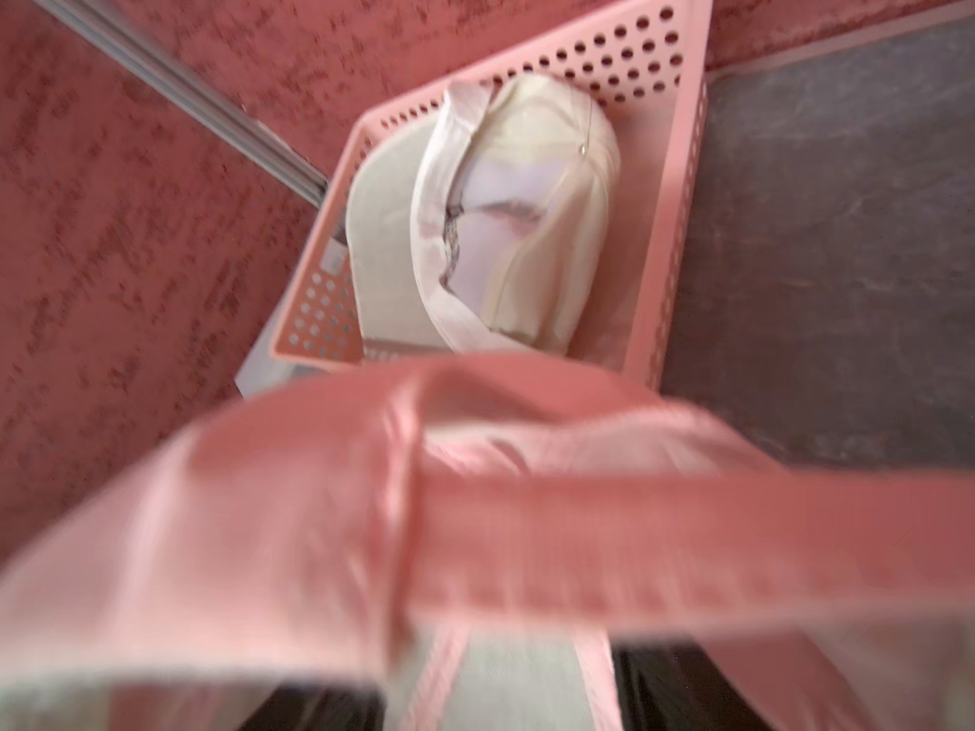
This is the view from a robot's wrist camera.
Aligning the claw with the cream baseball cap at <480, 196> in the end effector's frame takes 1.5 centimetres left and 4.8 centimetres up.
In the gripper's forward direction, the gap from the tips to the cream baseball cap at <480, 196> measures 29.1 centimetres.
